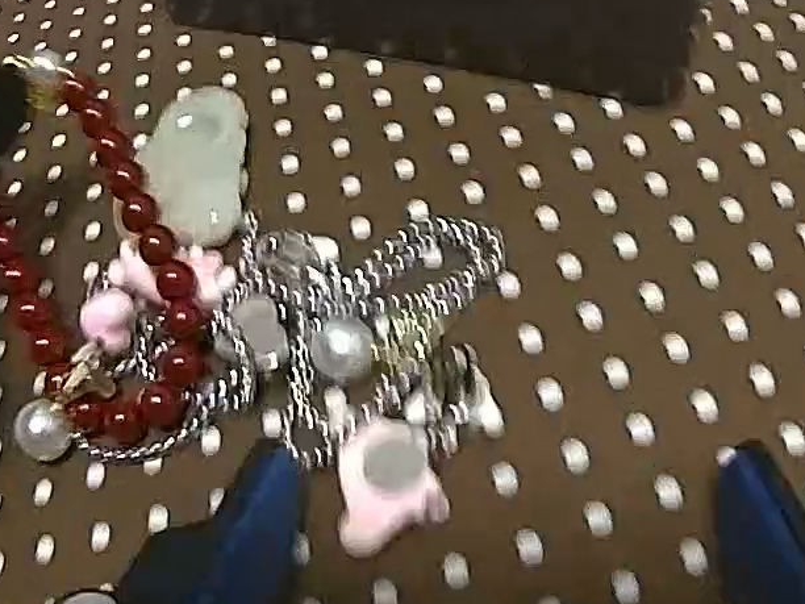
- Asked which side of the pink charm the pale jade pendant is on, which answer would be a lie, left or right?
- Right
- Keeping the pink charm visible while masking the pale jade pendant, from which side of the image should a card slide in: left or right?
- Left
